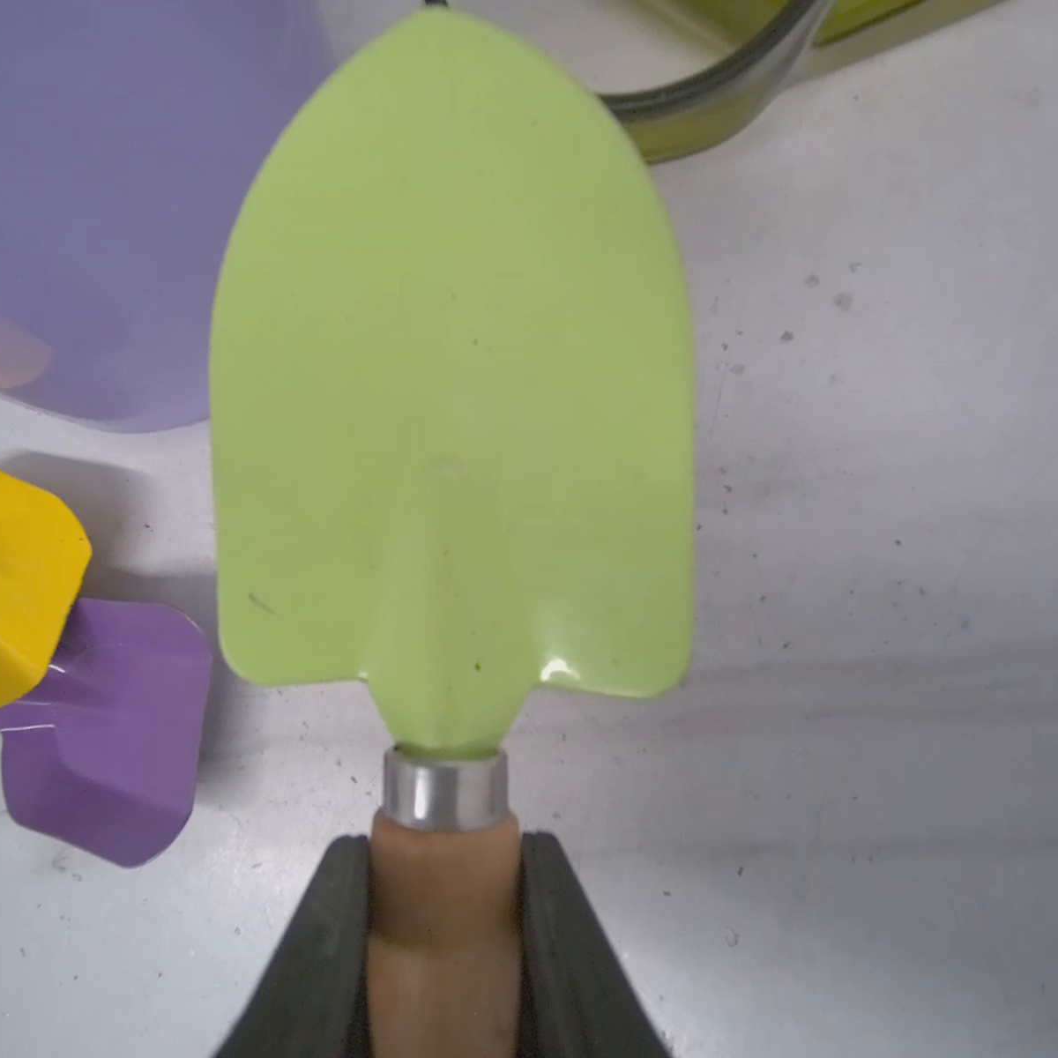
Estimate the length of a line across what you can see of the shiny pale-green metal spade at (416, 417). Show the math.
Real size ≈ 6.9 cm
Edges: (212, 417), (694, 417)
Size in pixels = 694 - 212 = 482 px
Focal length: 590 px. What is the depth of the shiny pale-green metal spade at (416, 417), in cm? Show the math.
Distance from the camera = focal length * real size / size in pixels = 590 * 6.9 / 482 = 8.4 cm
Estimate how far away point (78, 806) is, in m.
0.186
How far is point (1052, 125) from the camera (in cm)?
17.5
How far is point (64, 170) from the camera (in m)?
0.115
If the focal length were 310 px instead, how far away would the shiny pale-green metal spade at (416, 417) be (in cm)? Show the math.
Distance from the camera = focal length * real size / size in pixels = 310 * 6.9 / 482 = 4.4 cm
